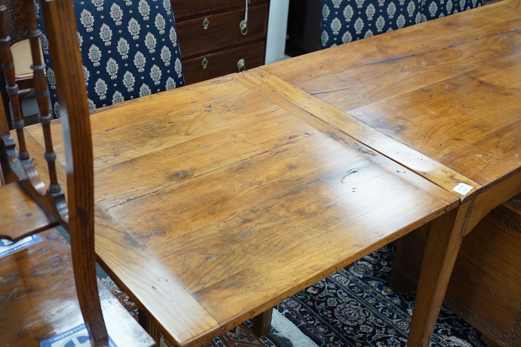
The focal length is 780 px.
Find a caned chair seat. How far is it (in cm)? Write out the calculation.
Location: (22, 60)
Endpoints: (21, 40), (24, 79)
Span in pixels = √((24 − 21)² + (79 − 40)²) = 39 px
Real span ≈ 21.1 cm
Depth = focal length × real span ÷ span in pixels = 780 × 21.1 ÷ 39 = 422.0 cm
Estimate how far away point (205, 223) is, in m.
2.74
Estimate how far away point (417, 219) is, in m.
2.79
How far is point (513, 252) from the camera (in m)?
3.50
